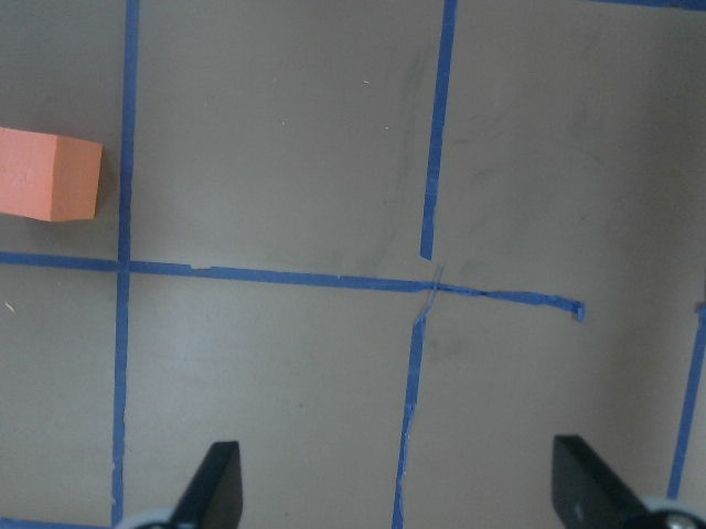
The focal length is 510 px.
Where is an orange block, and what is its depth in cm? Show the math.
Position in the image: (50, 171)
Edges: (41, 219), (52, 134)
Size in the image = √((52 - 41)² + (219 - 134)²) = 86 px
Real size ≈ 5.8 cm
Distance from the camera = focal length × real size / size in the image = 510 × 5.8 / 86 = 34.4 cm
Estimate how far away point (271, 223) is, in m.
0.410
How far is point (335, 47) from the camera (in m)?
0.392
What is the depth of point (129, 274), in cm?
41.5
